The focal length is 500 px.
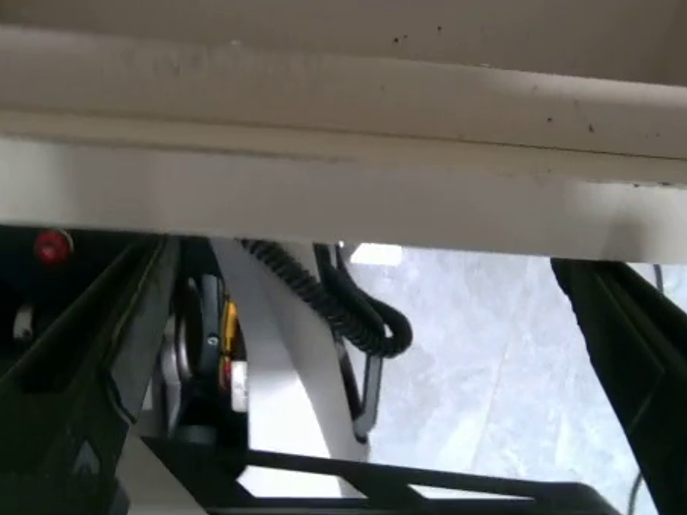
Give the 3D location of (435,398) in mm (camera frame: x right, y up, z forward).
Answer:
(151, -232, 823)

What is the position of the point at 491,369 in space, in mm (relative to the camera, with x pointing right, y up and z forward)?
(245, -187, 833)

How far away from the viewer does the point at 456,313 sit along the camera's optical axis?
79.4cm

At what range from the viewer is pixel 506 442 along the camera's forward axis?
0.866 m

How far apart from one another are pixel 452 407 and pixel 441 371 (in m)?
0.067

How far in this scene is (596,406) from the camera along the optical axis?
0.872m

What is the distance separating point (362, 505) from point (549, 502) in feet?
0.330

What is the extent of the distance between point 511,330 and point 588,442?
0.814ft

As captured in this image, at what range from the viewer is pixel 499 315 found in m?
0.804

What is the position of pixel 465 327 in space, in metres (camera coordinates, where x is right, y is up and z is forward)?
(0.195, -0.112, 0.803)

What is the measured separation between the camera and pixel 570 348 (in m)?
0.830

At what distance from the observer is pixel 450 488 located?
27.5 centimetres

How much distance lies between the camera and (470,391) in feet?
2.749

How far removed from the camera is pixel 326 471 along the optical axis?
279 mm

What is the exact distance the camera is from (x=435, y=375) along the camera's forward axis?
0.820 metres
